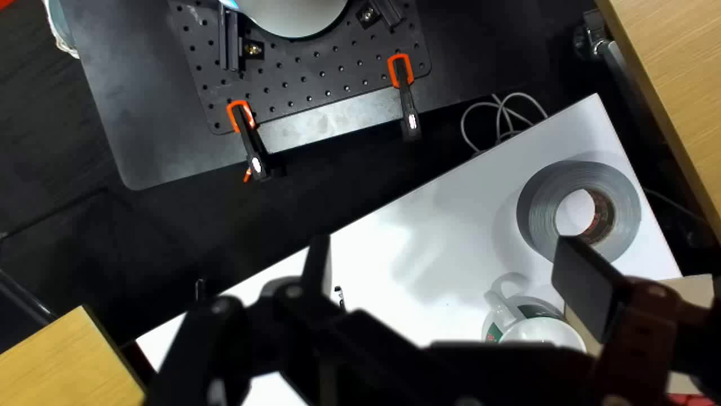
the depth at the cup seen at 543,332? 53.8 centimeters.
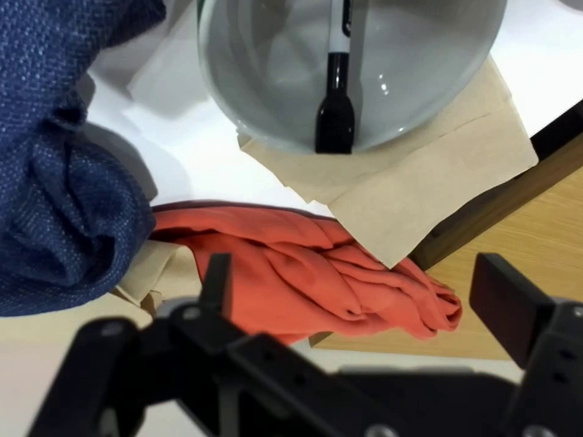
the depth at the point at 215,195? 39.4 centimeters.
